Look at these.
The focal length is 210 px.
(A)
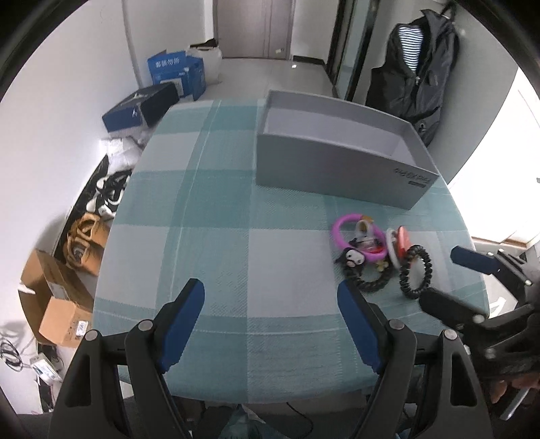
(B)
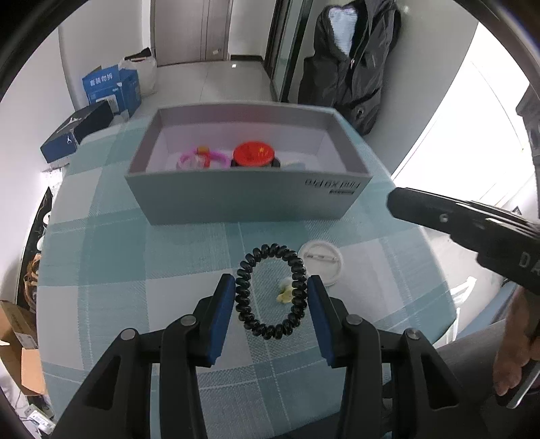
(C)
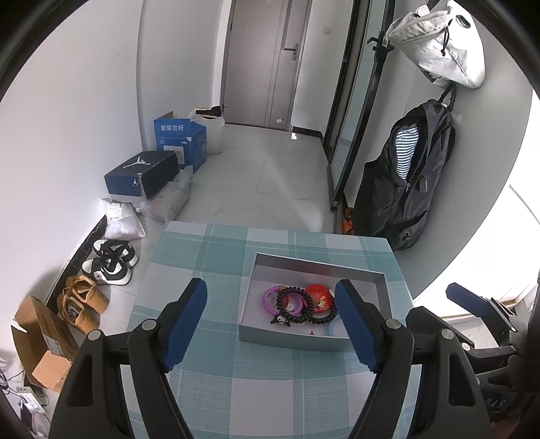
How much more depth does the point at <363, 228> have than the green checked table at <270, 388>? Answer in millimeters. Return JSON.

{"answer_mm": 382}

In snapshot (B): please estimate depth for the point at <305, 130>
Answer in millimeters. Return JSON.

{"answer_mm": 206}

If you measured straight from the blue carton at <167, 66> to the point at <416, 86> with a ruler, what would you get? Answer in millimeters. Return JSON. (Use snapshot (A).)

{"answer_mm": 1252}

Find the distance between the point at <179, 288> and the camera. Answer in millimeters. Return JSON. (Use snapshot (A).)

{"answer_mm": 149}

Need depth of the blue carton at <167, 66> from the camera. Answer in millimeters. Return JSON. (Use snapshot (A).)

{"answer_mm": 829}

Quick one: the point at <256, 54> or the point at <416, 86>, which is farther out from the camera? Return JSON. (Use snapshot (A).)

{"answer": "point at <256, 54>"}

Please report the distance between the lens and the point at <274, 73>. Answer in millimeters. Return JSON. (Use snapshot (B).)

{"answer_mm": 1152}

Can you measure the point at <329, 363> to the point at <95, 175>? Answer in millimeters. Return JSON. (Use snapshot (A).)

{"answer_mm": 1060}

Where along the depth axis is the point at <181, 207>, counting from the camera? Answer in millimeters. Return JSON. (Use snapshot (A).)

{"answer_mm": 185}

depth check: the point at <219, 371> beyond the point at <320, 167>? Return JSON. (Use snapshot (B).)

{"answer": false}

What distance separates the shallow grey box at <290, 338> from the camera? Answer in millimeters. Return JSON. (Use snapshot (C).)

{"answer_mm": 196}

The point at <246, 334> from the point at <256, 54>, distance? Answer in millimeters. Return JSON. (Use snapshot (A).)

{"answer_mm": 2572}

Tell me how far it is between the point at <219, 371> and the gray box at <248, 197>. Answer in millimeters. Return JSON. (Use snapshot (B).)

{"answer_mm": 127}

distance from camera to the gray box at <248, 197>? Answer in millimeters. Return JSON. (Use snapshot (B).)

{"answer_mm": 149}

